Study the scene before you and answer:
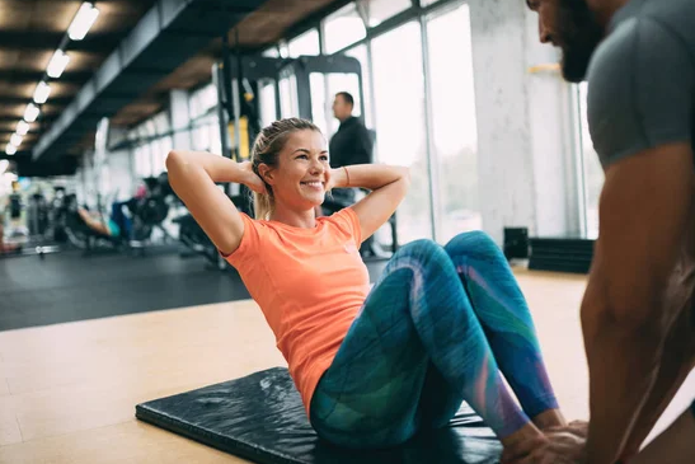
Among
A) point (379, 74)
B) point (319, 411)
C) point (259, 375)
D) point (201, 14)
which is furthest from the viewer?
point (379, 74)

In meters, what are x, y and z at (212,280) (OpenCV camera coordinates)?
(-1.22, 0.44, 6.12)

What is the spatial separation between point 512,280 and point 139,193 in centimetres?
1026

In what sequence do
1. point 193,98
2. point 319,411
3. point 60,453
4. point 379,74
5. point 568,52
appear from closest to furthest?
point 568,52 → point 319,411 → point 60,453 → point 379,74 → point 193,98

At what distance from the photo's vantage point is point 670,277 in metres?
0.88

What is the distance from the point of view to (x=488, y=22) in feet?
18.6

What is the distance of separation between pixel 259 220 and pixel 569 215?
14.6 ft

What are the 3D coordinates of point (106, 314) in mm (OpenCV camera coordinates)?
(-1594, 546, 4459)

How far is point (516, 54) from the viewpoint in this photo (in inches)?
216

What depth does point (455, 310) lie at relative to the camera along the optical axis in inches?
48.9

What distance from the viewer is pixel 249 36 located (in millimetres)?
9374

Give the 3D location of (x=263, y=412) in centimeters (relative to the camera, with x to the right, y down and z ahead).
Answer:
(-24, 51, 191)

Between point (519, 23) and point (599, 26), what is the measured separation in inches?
189

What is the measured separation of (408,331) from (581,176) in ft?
15.4

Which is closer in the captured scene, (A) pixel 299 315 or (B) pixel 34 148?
(A) pixel 299 315

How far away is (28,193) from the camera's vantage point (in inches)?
956

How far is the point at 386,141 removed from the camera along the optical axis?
7.85 metres

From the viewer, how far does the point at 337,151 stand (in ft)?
18.8

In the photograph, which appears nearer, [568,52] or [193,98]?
[568,52]

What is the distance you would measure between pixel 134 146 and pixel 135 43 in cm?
939

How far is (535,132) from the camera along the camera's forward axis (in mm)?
5477

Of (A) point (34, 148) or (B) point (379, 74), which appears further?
(A) point (34, 148)

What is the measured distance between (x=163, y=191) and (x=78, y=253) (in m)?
4.24
